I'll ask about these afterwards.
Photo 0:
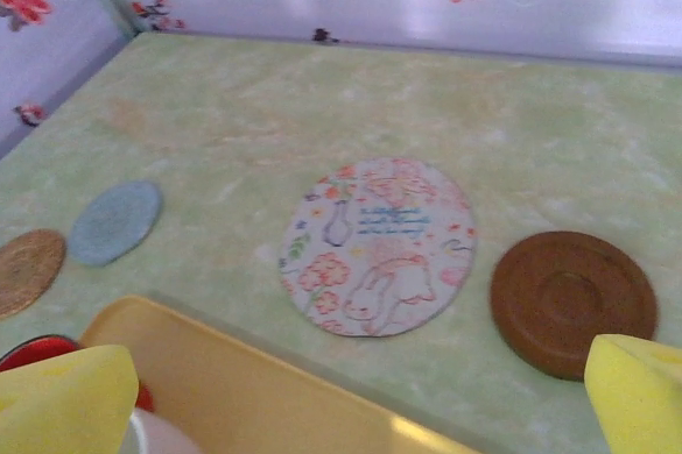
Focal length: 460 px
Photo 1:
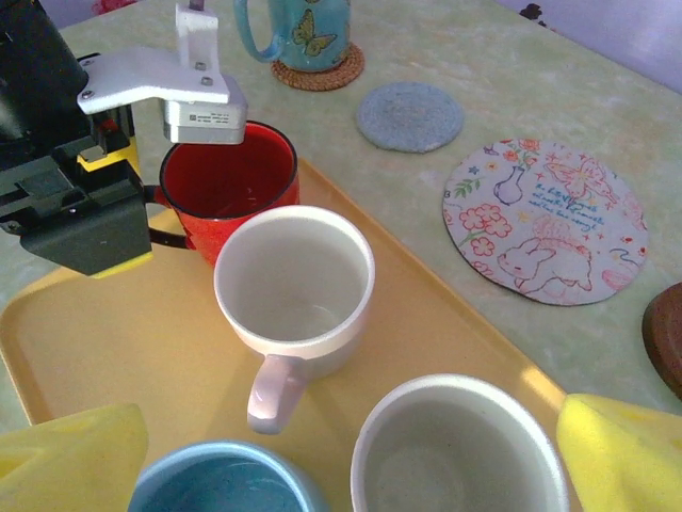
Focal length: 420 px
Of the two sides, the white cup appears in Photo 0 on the left.
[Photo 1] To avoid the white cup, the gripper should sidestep left.
